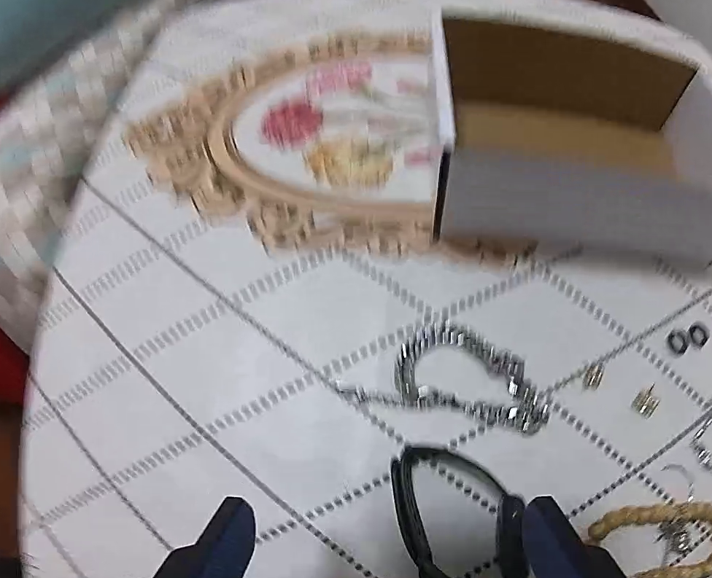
[request] Of the two, pixel (x=193, y=71) and pixel (x=372, y=544), which one is farther back? Reply in plain English.
[reply] Pixel (x=193, y=71) lies farther out.
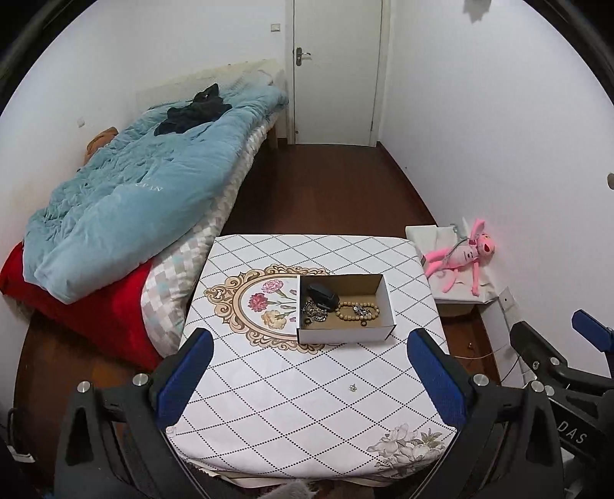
[request] Of the two, pixel (x=371, y=342) and pixel (x=479, y=187), which one is farther back? Reply in plain English.
[reply] Pixel (x=479, y=187) lies farther out.
